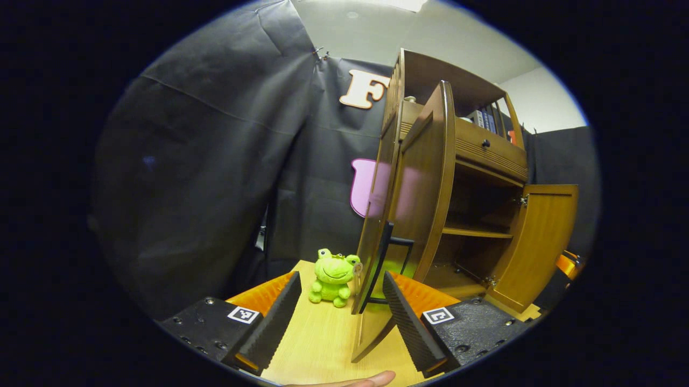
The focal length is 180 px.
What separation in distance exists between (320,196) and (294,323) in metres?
0.593

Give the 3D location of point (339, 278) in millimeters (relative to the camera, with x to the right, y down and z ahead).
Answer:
(-12, 271, 455)

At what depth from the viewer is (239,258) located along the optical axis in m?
0.439

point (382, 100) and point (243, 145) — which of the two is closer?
point (243, 145)

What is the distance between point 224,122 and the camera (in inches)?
12.09

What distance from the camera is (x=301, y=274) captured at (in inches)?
25.04

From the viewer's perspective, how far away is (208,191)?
30.3 centimetres

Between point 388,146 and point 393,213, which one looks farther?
point 388,146

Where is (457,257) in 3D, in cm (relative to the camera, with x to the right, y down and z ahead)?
(62.6, 38.2, 74.5)

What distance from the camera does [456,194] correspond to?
73.9cm

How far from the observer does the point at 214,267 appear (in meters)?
0.327

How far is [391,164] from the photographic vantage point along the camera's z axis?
40.1 centimetres

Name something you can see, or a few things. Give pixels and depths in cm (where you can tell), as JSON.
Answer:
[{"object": "green plush frog", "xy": [332, 277], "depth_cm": 45.2}, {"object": "drawer", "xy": [490, 150]}, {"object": "light wood table", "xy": [323, 339]}, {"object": "inner shelf", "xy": [476, 232], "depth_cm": 41.3}]

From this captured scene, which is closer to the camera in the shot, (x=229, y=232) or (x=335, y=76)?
(x=229, y=232)

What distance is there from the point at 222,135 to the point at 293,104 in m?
0.359

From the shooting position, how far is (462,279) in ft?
1.854

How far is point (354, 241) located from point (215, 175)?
0.652 metres

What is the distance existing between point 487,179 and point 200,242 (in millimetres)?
929
